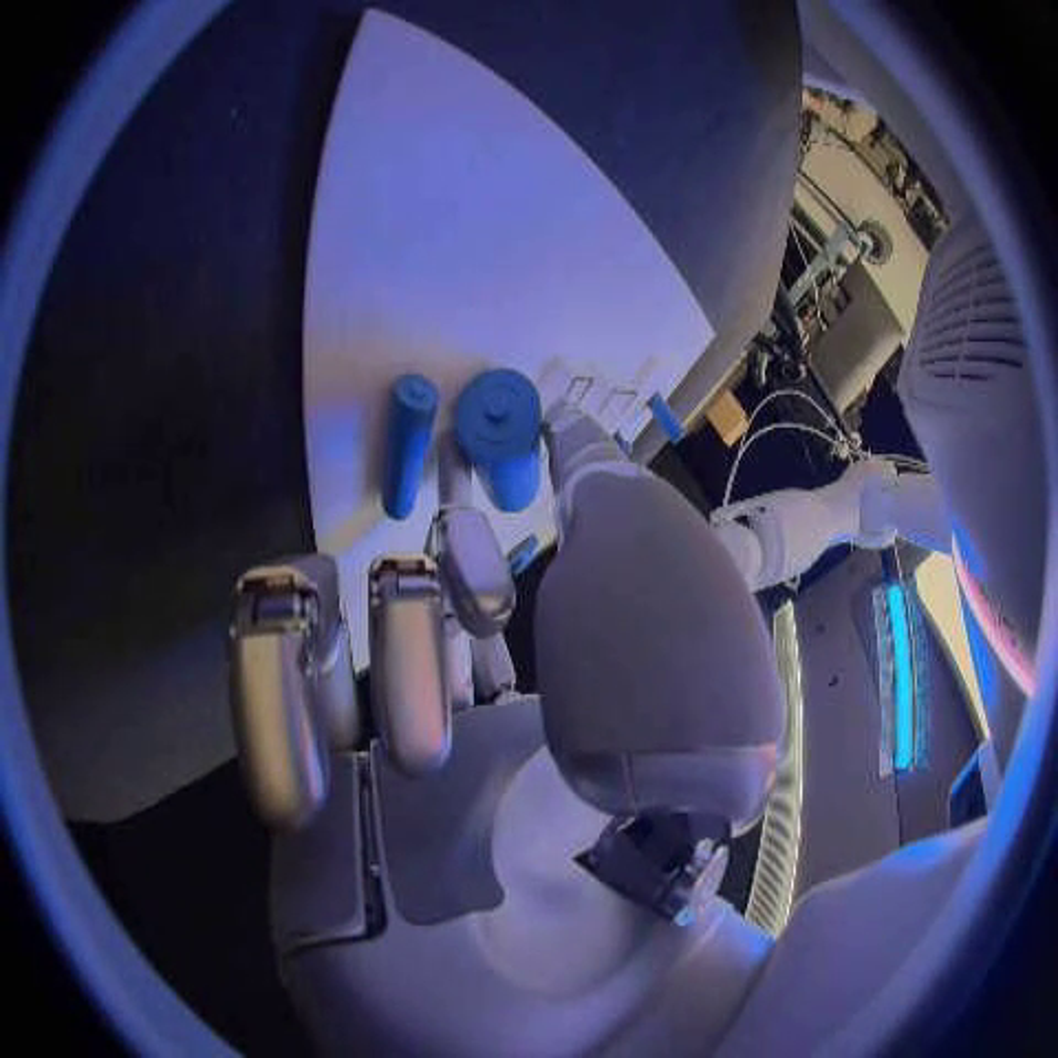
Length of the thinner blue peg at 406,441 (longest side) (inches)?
I'd say 1.8 in.
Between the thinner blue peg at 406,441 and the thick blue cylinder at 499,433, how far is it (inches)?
About 1.6 in.
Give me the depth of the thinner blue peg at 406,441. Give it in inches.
It's 3.5 in away.
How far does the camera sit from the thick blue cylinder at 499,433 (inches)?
4.7 in from the camera.
